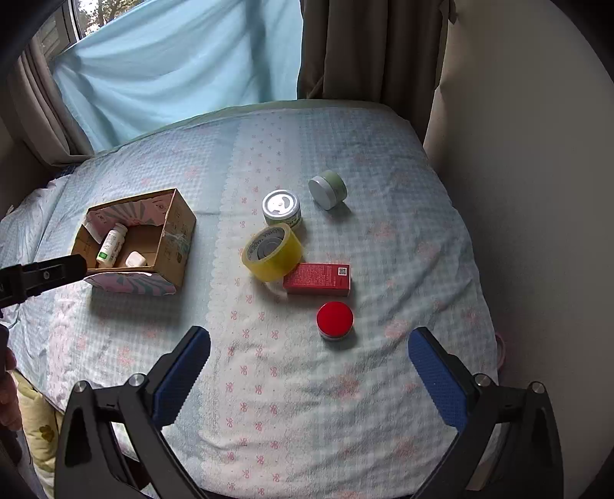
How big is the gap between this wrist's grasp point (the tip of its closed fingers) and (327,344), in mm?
229

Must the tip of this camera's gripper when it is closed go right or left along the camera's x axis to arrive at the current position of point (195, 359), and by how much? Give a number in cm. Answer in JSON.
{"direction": "left", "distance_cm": 5.2}

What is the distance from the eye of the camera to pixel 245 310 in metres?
0.374

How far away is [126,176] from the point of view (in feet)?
1.864

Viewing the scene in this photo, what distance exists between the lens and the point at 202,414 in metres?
0.290

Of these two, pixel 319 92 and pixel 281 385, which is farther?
pixel 319 92

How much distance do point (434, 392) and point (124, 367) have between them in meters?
0.503

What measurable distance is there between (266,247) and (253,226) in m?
0.092

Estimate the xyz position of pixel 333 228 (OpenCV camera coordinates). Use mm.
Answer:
(50, -60, 431)

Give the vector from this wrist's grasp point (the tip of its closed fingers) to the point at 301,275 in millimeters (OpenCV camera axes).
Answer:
(-9, -15, 229)

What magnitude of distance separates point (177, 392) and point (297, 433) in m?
0.285

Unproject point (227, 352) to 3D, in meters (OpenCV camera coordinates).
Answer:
(-0.126, 0.146, 0.341)

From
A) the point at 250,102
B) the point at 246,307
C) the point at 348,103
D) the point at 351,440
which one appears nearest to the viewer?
the point at 351,440

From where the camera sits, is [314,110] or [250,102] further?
[250,102]

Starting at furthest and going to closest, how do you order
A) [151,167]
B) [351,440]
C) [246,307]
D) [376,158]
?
[151,167]
[376,158]
[246,307]
[351,440]

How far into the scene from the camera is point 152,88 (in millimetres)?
673

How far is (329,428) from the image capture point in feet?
0.903

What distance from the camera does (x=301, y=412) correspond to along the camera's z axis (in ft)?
0.959

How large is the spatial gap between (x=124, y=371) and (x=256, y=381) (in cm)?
28.4

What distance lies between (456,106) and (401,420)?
2.686 ft

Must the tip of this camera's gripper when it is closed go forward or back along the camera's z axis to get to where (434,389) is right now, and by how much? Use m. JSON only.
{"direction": "back", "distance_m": 0.050}

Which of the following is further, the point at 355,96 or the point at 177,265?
the point at 355,96

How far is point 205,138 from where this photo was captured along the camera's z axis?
1.955 ft

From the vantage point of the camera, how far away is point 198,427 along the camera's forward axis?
0.279 metres

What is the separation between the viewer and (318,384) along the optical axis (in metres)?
0.309

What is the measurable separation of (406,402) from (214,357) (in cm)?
30.7

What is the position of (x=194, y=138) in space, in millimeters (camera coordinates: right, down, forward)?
(-349, -384, 603)
